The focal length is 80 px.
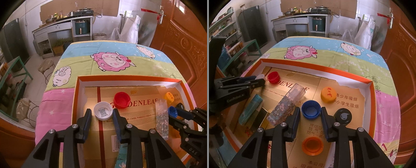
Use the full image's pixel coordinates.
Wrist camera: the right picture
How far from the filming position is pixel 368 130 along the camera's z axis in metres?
0.090

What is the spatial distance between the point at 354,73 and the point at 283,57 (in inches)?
8.82

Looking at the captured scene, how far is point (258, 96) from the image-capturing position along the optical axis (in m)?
0.137

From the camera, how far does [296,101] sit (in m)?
0.128

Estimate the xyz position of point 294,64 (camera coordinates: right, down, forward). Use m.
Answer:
(-0.038, -0.055, 0.174)

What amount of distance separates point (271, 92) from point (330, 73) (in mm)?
129

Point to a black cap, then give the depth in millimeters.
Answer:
[343,116], 109 millimeters

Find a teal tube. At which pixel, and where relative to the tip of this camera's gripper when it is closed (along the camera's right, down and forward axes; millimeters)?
(251, 110), offset (-122, 7, -5)

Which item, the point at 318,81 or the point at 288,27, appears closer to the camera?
the point at 318,81

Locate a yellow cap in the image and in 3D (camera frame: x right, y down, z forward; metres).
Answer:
(328,95), at (0.030, 0.011, 0.137)

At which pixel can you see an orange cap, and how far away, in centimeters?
(312, 146), 9.2 centimeters

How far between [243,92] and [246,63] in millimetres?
1822

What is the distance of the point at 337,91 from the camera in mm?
151

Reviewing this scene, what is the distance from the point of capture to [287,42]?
0.327 m

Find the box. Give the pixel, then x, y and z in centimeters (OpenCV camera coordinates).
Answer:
(312, 68), at (0.3, -4.2, 16.5)

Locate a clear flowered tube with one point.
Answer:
(286, 104)

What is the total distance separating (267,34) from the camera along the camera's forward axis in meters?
1.901

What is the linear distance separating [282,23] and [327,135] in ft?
6.076

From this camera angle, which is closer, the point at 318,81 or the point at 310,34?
the point at 318,81

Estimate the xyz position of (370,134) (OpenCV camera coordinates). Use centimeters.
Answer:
(9.0, 6.9, 8.0)

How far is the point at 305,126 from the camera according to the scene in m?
0.117

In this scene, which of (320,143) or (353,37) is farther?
(353,37)

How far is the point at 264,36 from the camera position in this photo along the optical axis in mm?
1844
